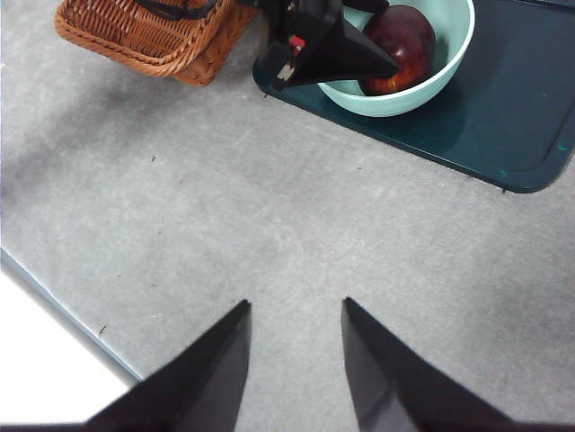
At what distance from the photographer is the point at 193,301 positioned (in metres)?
0.322

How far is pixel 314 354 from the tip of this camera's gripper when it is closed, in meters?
0.174

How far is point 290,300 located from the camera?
30.0cm

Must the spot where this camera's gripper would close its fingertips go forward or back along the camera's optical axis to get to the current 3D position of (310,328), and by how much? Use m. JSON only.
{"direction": "forward", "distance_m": 0.166}

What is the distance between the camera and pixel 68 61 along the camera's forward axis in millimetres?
471

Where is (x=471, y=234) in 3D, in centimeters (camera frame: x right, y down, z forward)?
(12.2, 1.4, 28.0)

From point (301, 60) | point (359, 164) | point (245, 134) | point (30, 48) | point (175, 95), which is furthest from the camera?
point (30, 48)

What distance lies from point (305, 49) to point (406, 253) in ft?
0.504

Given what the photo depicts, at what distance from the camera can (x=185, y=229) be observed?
34.7 cm

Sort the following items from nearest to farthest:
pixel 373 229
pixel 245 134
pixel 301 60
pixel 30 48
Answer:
pixel 301 60 < pixel 373 229 < pixel 245 134 < pixel 30 48

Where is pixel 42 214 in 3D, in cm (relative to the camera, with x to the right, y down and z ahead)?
(-24.8, 0.0, 40.1)

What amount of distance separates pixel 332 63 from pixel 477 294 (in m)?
0.179

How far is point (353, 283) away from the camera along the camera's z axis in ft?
0.956

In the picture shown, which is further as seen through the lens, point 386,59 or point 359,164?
point 359,164

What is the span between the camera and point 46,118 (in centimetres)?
44.8

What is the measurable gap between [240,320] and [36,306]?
0.345m

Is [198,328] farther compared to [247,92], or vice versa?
[247,92]

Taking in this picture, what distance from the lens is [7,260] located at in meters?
0.396

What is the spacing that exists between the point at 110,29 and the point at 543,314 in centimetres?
47.4

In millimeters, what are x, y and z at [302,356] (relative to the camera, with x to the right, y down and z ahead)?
(5, 99, 284)

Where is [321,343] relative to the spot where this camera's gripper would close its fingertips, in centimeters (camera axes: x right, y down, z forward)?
(1.8, 6.0, 16.1)

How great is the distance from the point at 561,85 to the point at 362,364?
11.61 inches

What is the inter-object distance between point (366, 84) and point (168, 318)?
235mm

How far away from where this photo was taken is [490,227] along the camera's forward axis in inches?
10.96

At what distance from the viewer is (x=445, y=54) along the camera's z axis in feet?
0.993

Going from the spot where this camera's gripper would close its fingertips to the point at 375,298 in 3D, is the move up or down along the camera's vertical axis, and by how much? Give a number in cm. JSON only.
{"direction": "down", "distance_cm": 2.9}

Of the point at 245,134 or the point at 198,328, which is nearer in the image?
the point at 198,328
